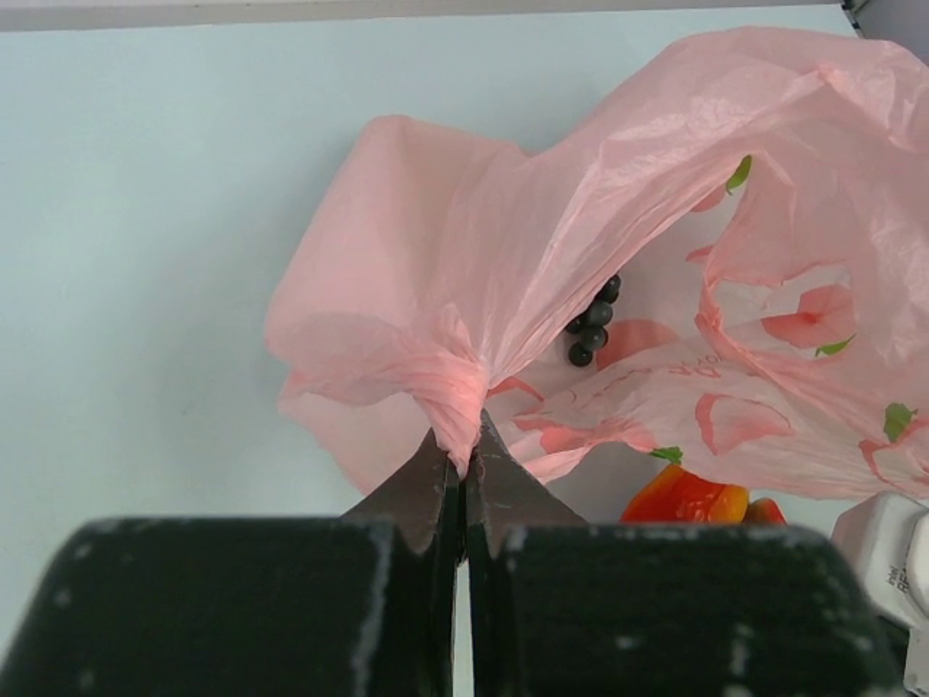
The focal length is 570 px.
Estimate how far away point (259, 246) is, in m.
0.38
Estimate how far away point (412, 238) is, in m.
0.38
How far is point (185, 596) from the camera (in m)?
0.03
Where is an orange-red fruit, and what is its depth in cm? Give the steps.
Location: (690, 498)
Edge pixels: (637, 493), (748, 493)
Size in pixels = 748 - 637 = 111 px
Physical size: about 6.5 cm
Depth = focal length * physical size / size in pixels = 570 * 6.5 / 111 = 33.4 cm
